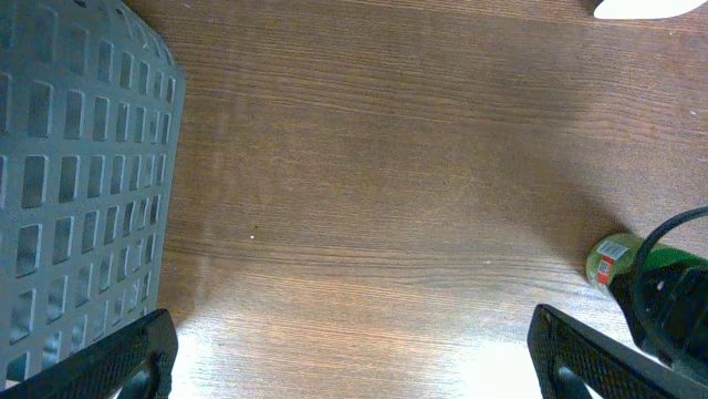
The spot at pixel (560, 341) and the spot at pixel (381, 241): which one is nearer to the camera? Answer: spot at pixel (560, 341)
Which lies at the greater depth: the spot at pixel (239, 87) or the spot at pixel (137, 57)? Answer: spot at pixel (239, 87)
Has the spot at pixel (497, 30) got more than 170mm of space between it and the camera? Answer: yes
